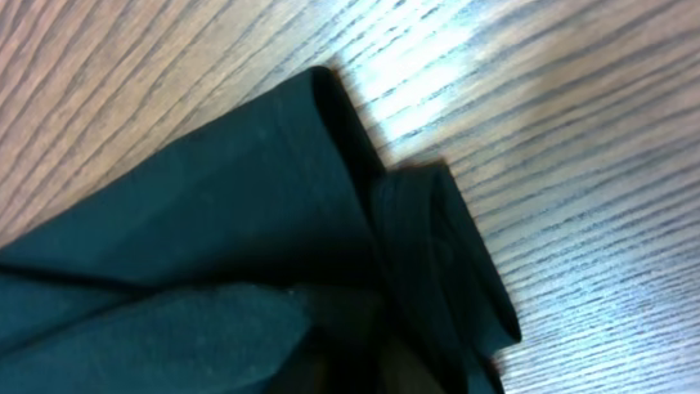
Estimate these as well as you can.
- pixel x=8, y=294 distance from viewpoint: 24.7 centimeters
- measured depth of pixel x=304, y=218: 17.3 centimeters
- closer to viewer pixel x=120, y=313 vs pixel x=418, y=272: Pixel x=418, y=272
